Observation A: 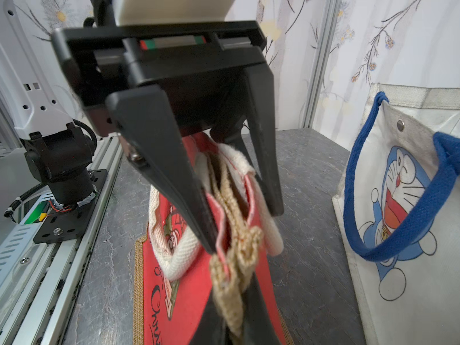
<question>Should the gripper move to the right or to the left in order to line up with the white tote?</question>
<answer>right</answer>
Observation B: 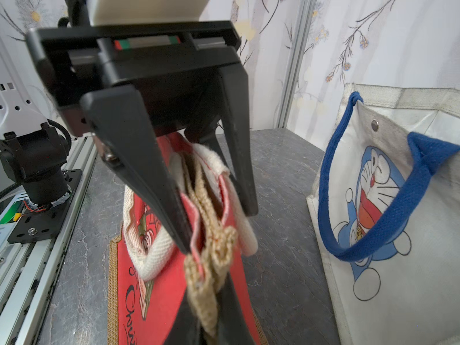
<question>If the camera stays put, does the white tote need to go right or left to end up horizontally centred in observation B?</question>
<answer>left</answer>
